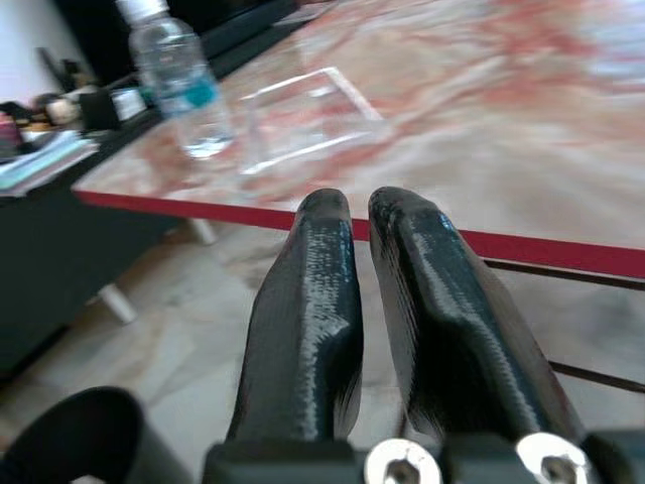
From where the picture was taken, the spot at [637, 315] is about 37.3 inches away.
From where the picture was taken, the spot at [635, 158] is about 8.0 inches away.
From where the picture was taken, the spot at [400, 109] is about 12.9 inches away.
From where the picture was taken, the spot at [354, 170] is about 10.4 inches away.
